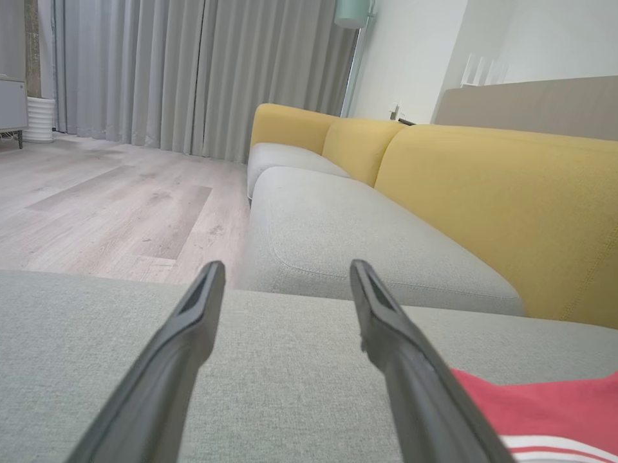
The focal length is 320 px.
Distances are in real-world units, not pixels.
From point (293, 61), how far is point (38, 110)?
2308mm

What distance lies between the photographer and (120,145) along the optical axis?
3.013 meters

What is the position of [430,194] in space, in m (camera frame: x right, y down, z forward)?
(0.432, -0.131, 1.162)

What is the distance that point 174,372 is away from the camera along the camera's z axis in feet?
0.209

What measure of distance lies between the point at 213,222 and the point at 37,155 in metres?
1.599

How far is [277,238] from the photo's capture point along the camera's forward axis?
0.652 m

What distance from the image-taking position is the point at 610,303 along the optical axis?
2.107 feet

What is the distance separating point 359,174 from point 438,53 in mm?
794

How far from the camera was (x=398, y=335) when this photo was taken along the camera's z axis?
7.4 centimetres

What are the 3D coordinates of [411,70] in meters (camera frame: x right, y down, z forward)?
(0.649, -1.033, 2.095)

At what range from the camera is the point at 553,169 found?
0.744m

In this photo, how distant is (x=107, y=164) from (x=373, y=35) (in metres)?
2.479

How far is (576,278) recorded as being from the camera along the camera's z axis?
2.141 ft

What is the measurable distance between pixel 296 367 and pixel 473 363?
18.3 centimetres

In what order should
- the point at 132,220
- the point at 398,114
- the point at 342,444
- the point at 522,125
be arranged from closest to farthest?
1. the point at 342,444
2. the point at 522,125
3. the point at 132,220
4. the point at 398,114

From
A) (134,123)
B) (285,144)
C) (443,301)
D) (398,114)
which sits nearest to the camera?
(443,301)

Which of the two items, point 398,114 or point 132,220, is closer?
point 132,220

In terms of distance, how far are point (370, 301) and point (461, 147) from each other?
3.717 feet

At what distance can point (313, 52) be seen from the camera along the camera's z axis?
3.252m

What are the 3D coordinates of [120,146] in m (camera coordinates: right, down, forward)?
(-1.834, -0.829, 2.951)

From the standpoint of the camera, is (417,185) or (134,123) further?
(134,123)

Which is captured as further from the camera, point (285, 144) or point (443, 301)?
point (285, 144)

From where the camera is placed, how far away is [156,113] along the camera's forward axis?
314.1cm
